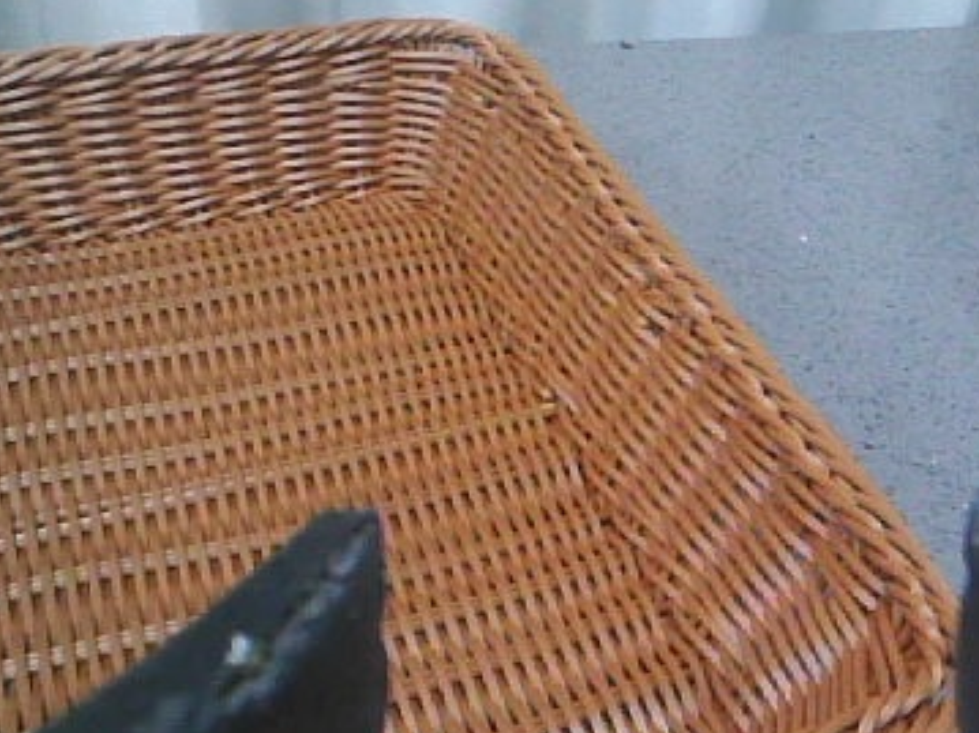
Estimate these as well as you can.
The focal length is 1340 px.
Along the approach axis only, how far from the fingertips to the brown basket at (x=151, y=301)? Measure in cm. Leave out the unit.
29.8
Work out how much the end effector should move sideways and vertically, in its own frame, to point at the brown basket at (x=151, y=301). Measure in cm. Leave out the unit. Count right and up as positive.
[-15.8, -8.2]
